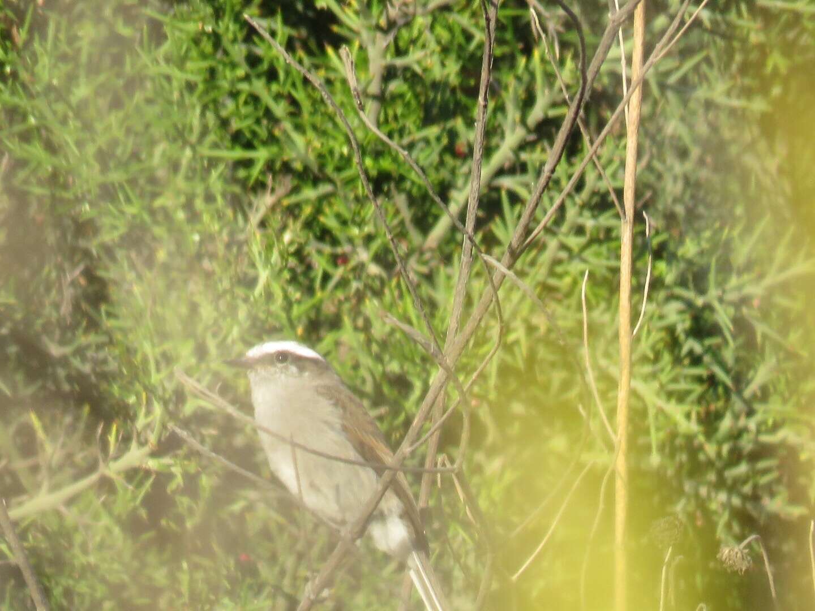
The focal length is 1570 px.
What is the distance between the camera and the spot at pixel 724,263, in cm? 50.4 cm
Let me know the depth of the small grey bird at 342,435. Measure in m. 0.624 m
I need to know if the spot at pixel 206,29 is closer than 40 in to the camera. Yes
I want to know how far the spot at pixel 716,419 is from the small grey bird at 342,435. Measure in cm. 17.0 cm
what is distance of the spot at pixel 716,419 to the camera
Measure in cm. 49.8 cm
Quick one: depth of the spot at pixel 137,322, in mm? 464 mm
